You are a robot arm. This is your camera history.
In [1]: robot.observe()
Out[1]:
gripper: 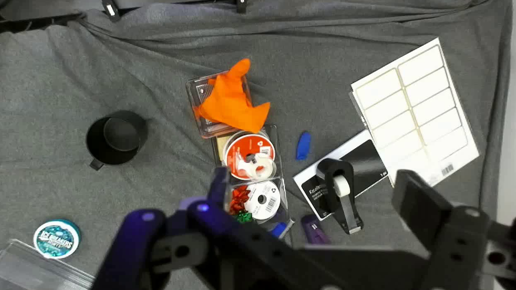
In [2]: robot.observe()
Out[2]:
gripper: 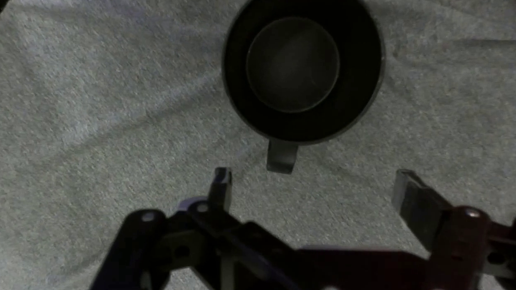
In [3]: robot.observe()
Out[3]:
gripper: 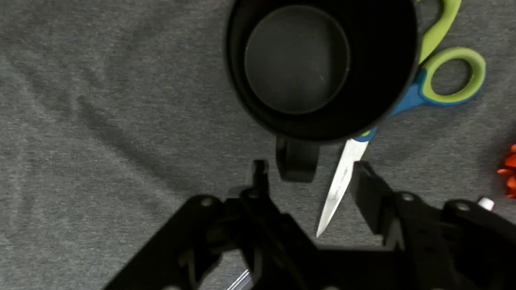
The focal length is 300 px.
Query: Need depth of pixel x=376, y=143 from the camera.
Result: about 9.5 inches
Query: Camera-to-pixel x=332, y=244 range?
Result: about 10.1 inches
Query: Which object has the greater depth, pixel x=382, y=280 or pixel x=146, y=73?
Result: pixel x=146, y=73
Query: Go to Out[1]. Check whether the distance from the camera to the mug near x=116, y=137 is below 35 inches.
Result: yes
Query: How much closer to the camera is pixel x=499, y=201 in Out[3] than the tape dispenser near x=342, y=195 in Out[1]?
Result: 12.8 inches
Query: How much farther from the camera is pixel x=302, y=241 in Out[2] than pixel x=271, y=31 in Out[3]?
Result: 2.8 inches
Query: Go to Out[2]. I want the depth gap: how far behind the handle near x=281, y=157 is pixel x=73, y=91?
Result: about 3.6 inches
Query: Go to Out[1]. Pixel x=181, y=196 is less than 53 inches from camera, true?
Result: yes
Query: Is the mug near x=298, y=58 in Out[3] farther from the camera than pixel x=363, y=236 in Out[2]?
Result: no
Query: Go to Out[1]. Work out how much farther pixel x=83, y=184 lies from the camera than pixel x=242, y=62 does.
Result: about 3.9 inches
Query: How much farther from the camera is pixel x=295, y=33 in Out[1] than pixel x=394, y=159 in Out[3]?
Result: 13.8 inches
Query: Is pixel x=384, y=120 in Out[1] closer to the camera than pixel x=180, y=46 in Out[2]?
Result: no
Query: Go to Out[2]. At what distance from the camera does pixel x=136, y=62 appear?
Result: about 10.2 inches
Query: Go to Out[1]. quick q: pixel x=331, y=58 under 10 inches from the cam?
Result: no
